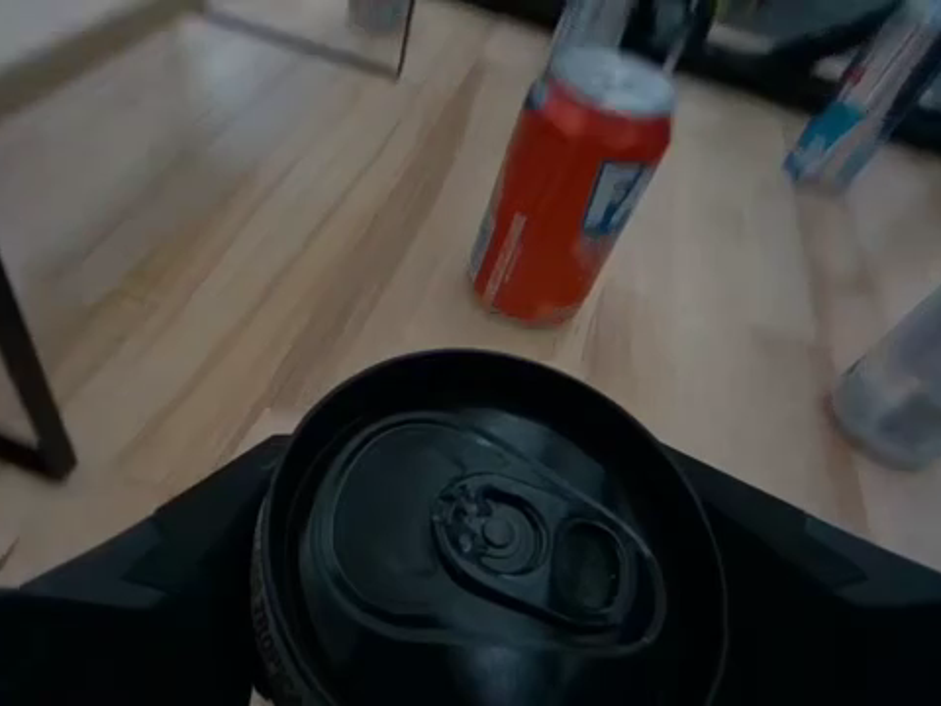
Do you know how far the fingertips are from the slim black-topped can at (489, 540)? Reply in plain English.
From the end effector fingertips to the slim black-topped can at (489, 540) it is 33 mm.

